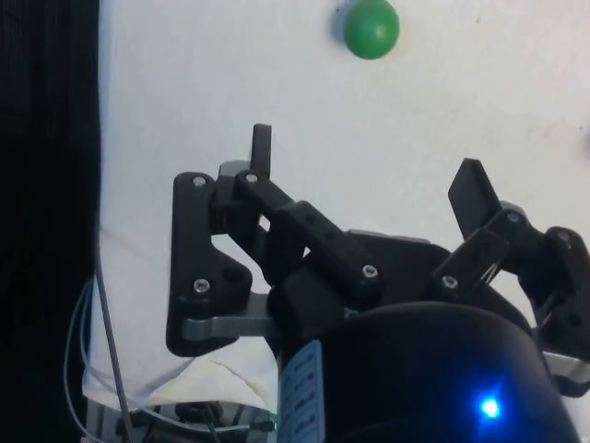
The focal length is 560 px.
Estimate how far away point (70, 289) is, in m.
1.14
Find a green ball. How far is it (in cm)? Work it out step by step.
Pixel: (371, 23)
Edge pixels: (344, 29), (398, 29)
Span in pixels = 398 - 344 = 54 px
True span ≈ 4.1 cm
Depth = focal length * true span / span in pixels = 560 * 4.1 / 54 = 42.5 cm
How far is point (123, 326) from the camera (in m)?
0.71
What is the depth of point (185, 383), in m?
0.77
